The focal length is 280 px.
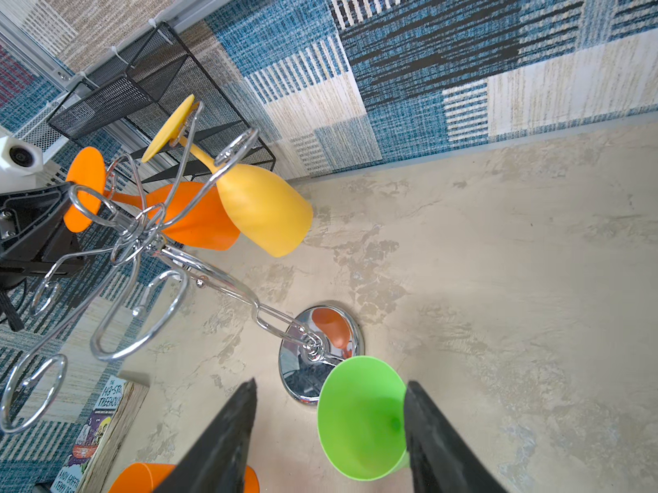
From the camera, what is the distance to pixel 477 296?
391 millimetres

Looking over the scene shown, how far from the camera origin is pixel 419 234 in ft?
1.58

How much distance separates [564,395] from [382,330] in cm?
21.6

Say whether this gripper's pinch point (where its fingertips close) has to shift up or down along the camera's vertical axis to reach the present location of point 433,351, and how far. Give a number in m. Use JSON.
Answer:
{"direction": "down", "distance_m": 0.085}

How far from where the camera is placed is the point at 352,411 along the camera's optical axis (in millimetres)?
277

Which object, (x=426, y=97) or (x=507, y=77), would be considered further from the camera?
(x=426, y=97)

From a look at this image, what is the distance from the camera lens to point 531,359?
330mm

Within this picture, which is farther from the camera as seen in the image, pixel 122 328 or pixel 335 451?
pixel 122 328

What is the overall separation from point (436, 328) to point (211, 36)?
60.3cm

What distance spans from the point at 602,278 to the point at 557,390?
0.468 ft

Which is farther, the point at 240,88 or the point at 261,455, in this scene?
the point at 240,88

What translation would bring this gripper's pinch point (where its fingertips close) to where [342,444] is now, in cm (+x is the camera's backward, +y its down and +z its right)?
(-15.6, 11.7, 1.3)

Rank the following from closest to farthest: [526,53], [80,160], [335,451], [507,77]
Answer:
[335,451] → [80,160] → [526,53] → [507,77]

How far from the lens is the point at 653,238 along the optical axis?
335 mm

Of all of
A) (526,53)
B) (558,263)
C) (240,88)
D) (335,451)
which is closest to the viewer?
(335,451)

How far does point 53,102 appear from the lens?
24.20 inches

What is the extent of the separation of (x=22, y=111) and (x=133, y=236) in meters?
0.69

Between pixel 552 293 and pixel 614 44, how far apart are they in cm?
33.8

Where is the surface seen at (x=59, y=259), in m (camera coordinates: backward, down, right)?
(-0.283, 0.012, -0.275)

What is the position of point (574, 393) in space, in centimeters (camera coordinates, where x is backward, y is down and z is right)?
(-30.0, 14.8, 26.5)

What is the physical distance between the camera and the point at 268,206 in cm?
30.8

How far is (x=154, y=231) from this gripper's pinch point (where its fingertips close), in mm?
180

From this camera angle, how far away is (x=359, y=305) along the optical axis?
0.47 metres

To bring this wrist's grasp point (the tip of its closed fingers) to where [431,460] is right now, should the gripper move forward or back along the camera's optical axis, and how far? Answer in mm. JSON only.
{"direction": "back", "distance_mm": 23}

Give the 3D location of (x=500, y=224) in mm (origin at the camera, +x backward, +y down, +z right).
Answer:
(-427, -32, 265)

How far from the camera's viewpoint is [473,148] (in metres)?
0.53

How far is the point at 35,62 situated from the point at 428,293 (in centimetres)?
92.9
